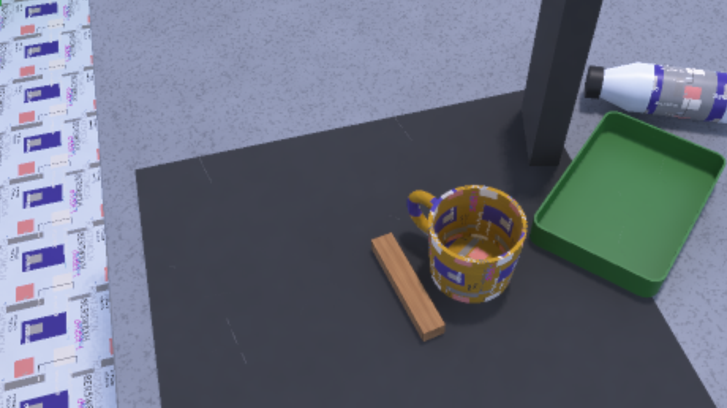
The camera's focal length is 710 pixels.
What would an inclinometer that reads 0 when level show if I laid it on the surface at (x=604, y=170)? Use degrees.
0°.
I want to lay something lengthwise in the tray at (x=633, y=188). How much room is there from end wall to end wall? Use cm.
15.7 cm.
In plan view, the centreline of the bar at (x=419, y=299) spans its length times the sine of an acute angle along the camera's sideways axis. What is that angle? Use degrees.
21°.
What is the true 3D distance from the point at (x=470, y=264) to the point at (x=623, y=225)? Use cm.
16.9 cm.
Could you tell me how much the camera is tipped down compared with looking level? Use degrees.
50°.
